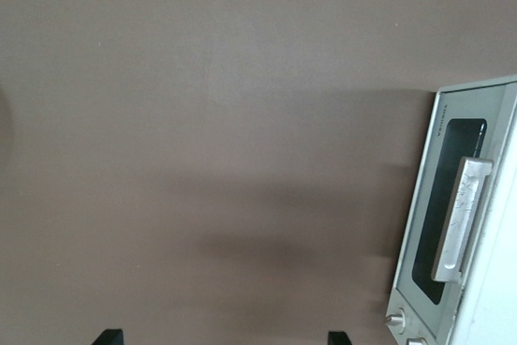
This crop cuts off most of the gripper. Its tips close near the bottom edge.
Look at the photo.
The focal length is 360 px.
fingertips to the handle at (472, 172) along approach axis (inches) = 8.5
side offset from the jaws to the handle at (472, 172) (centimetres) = right: 22.6
